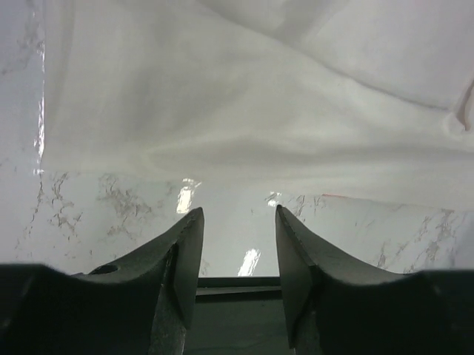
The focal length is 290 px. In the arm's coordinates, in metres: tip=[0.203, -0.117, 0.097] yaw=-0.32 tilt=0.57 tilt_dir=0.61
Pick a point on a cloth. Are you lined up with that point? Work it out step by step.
Cloth: at (295, 96)
Going straight down, the gripper lands at: (196, 156)
Error right in the picture ≈ 0.082 m
Error up in the picture ≈ 0.042 m
Picture right, in the arm's axes = (cos(yaw), sin(yaw)) = (cos(-0.32), sin(-0.32)) = (0.949, -0.315)
Picture up, in the arm's axes = (-sin(yaw), cos(yaw)) = (0.315, 0.949)
Move = error right × picture right + error up × picture up = 0.082 × (0.949, -0.315) + 0.042 × (0.315, 0.949) = (0.091, 0.014) m
New position = tip + move = (0.203, -0.117) + (0.091, 0.014) = (0.294, -0.103) m
Length of the move = √(0.091² + 0.014²) = 0.092 m
Lined up (within 0.02 m)? 0.092 ≥ 0.02, so no
